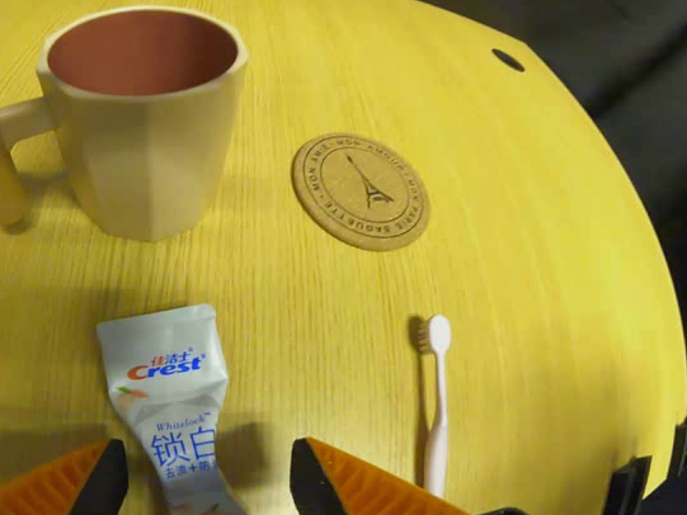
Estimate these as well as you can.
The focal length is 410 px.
Prompt: What's the distance from my viewpoint to the spot at pixel (100, 395)? (in m)
Response: roughly 0.142 m

Prompt: How far back from the spot at pixel (415, 513) is the spot at pixel (244, 320) along the optical axis? (in m)
Response: roughly 0.094 m

Prompt: Is the spot at pixel (79, 338) farther from the camera than the spot at pixel (316, 131)? Write 1 for yes and 0 for no.
Response: 0

Prompt: For the spot at pixel (551, 250) and the spot at pixel (130, 289), whose distance to the camera is larger?
Response: the spot at pixel (551, 250)

